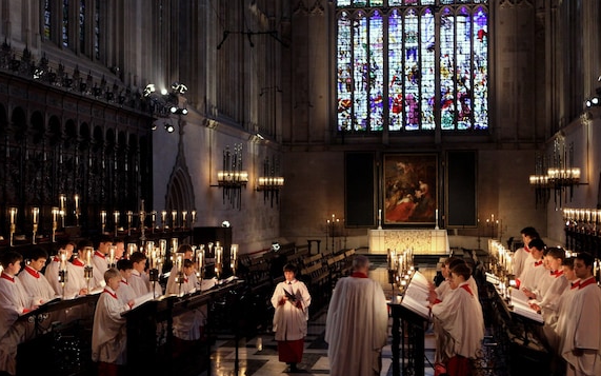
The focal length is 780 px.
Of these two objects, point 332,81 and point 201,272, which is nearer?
point 201,272

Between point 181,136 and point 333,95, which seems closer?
point 181,136

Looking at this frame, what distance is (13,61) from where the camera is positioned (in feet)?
46.6

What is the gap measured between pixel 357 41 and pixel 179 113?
17.0m

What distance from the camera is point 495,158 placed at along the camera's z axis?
35.0 metres

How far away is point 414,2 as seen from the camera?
119 feet

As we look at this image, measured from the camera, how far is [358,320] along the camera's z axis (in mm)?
9003

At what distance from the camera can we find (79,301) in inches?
407

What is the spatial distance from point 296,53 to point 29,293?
27.3 meters

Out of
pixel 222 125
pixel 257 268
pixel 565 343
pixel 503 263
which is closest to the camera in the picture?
pixel 565 343

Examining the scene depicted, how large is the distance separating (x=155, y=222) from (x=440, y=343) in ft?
41.7

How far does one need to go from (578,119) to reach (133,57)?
45.1 feet

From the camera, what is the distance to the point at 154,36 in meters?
23.0

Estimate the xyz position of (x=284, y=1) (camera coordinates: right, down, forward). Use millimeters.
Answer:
(-729, -8623, 36228)

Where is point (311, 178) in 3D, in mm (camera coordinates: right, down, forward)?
(491, -440, 36287)

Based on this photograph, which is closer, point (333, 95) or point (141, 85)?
point (141, 85)

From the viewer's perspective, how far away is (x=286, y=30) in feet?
119

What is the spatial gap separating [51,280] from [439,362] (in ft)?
19.5

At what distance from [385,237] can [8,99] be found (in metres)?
19.3

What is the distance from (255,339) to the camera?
14812 millimetres

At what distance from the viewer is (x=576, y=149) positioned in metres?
25.4

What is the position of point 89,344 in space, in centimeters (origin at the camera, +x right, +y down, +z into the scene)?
(-273, 204, 1014)

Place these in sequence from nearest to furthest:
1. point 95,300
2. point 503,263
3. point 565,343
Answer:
1. point 565,343
2. point 95,300
3. point 503,263
